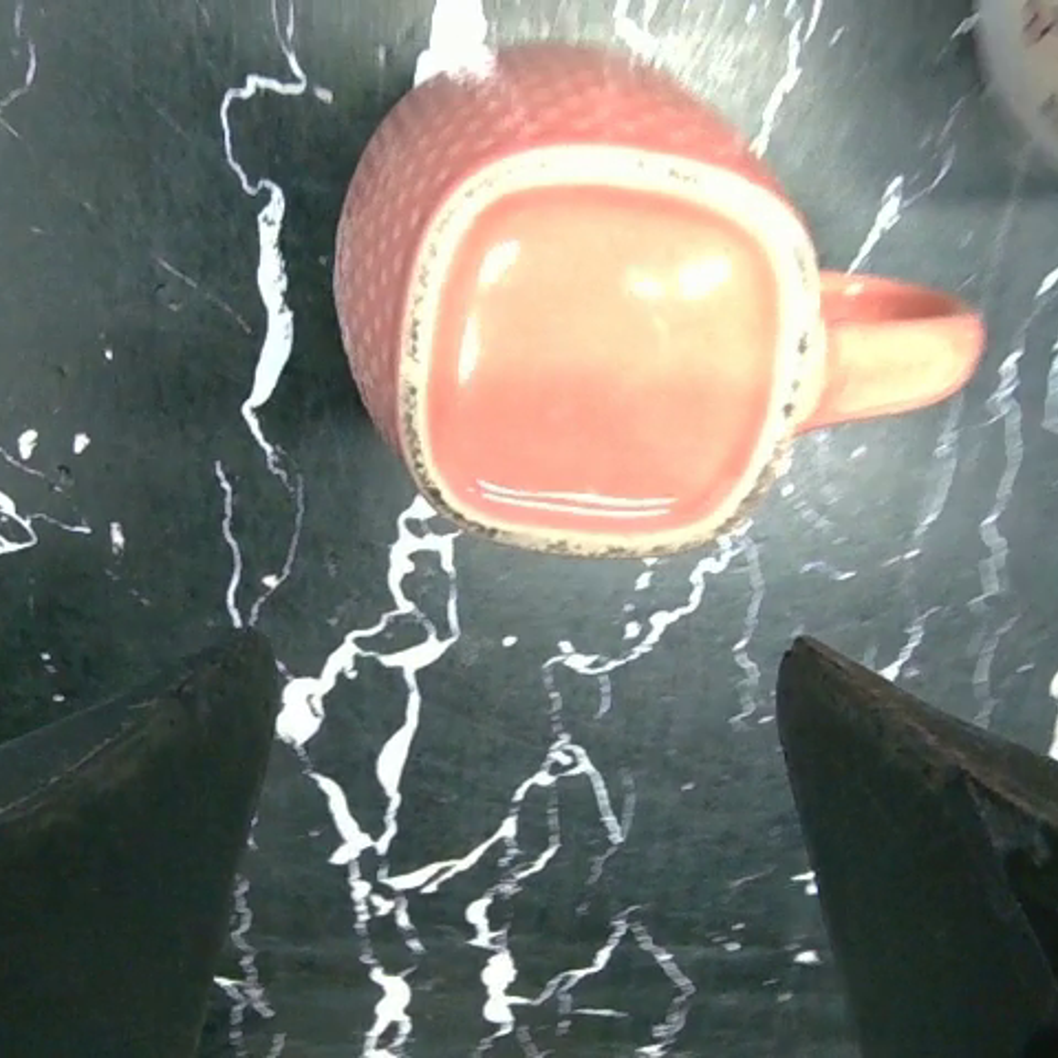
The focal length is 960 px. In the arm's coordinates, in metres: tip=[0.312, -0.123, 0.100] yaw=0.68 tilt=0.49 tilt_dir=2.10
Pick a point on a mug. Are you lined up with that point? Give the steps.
Mug: pixel (605, 336)
Spot straight below the gripper: (499, 476)
Error right in the image ≈ 0.007 m
Error up in the image ≈ 0.053 m
Image right, in the arm's axes = (cos(yaw), sin(yaw)) = (cos(0.68), sin(0.68)) = (0.778, 0.629)
Image up, in the arm's axes = (-sin(yaw), cos(yaw)) = (-0.629, 0.778)
Move = error right × image right + error up × image up = 0.007 × (0.778, 0.629) + 0.053 × (-0.629, 0.778) = (-0.028, 0.046) m
Goal = tip + move = (0.312, -0.123) + (-0.028, 0.046) = (0.284, -0.077) m
Distance to move = √((-0.028)² + 0.046²) = 0.054 m
Lined up (within 0.02 m)? 0.054 ≥ 0.02, so no
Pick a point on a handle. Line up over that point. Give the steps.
Handle: pixel (876, 353)
Spot straight below the gripper: (499, 476)
Error right in the image ≈ 0.057 m
Error up in the image ≈ 0.043 m
Image right, in the arm's axes = (cos(yaw), sin(yaw)) = (cos(0.68), sin(0.68)) = (0.778, 0.629)
Image up, in the arm's axes = (-sin(yaw), cos(yaw)) = (-0.629, 0.778)
Move = error right × image right + error up × image up = 0.057 × (0.778, 0.629) + 0.043 × (-0.629, 0.778) = (0.017, 0.069) m
Goal = tip + move = (0.312, -0.123) + (0.017, 0.069) = (0.329, -0.054) m
Distance to move = √(0.017² + 0.069²) = 0.071 m
Lined up before moving (within 0.02 m)? 0.071 ≥ 0.02, so no
